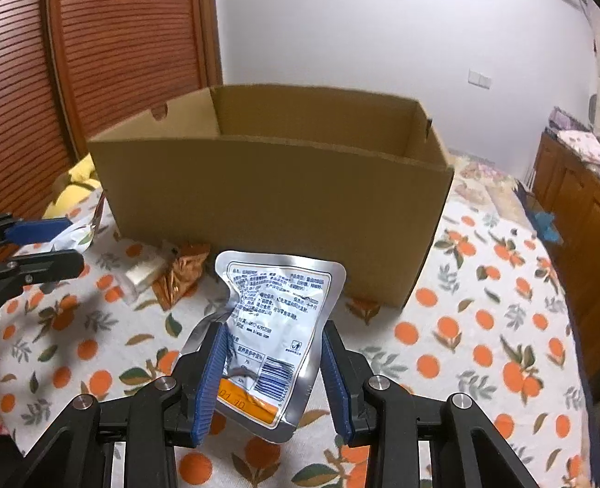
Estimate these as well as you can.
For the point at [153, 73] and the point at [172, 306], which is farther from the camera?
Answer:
point at [153, 73]
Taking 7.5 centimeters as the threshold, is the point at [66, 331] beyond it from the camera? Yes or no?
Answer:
yes
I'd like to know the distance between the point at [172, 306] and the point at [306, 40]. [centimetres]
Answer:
208.4
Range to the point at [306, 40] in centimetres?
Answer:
165.1
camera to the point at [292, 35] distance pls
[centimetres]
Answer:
164.6
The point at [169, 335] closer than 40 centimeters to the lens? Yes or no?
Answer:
yes
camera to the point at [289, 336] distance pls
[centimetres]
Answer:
11.2
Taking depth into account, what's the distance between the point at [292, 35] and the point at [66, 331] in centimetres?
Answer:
215.5
